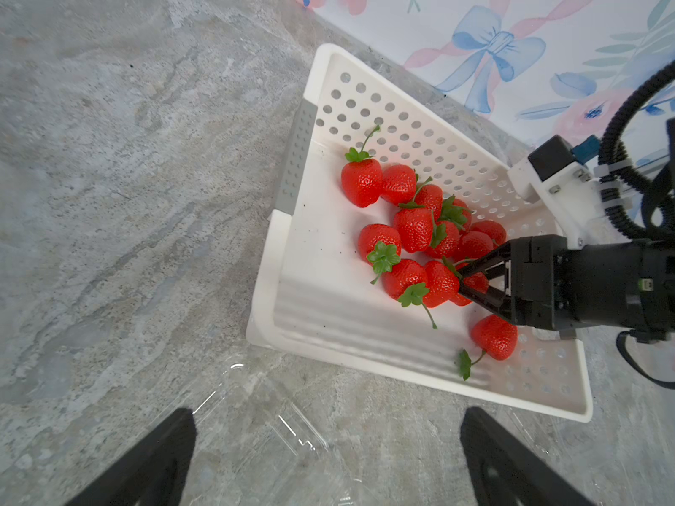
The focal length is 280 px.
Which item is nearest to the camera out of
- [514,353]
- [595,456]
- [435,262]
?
[435,262]

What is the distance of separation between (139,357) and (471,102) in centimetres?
56.9

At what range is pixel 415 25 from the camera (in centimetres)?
39.5

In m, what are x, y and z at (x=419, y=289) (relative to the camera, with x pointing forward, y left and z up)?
(0.251, -0.072, -0.031)

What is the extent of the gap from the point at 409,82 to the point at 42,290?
446mm

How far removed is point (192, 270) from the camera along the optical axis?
0.195 meters

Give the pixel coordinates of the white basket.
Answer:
(369, 366)

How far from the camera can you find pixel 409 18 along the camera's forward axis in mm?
388

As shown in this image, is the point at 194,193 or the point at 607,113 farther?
the point at 607,113

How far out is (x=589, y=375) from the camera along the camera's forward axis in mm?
407

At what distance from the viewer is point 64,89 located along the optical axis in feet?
0.626

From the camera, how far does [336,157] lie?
0.958ft

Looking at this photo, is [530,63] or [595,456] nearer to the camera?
[595,456]

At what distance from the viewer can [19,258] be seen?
154 mm

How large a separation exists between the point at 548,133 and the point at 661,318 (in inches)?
19.80

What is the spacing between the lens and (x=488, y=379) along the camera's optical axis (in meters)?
0.306

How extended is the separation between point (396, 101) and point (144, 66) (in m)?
0.206

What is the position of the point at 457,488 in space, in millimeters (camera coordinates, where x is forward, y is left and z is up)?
(247, -105, -194)
